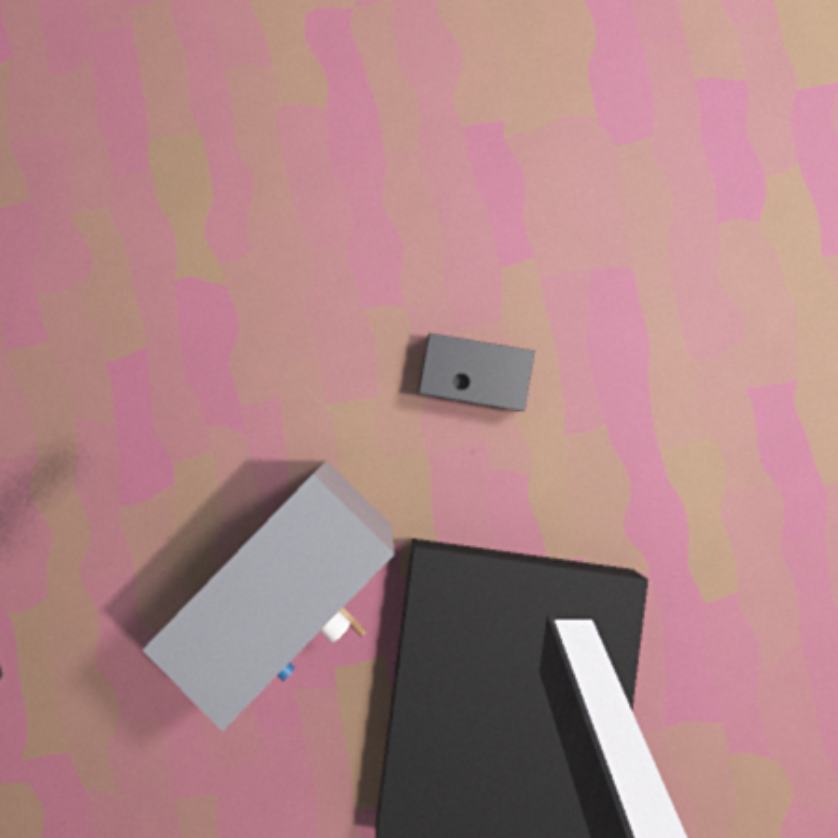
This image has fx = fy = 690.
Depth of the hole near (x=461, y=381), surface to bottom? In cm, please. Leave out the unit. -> 1.1
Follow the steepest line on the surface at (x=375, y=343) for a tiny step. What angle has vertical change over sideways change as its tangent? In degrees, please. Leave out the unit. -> 0
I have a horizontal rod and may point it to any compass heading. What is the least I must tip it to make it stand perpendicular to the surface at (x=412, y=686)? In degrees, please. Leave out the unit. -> 90
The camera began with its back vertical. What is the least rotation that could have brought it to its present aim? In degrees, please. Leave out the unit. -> 87
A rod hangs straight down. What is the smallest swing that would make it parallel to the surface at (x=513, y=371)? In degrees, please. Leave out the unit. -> 90
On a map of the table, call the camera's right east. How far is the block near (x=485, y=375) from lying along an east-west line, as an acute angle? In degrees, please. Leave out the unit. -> 10
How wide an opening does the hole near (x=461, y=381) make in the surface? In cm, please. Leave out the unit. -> 1.1
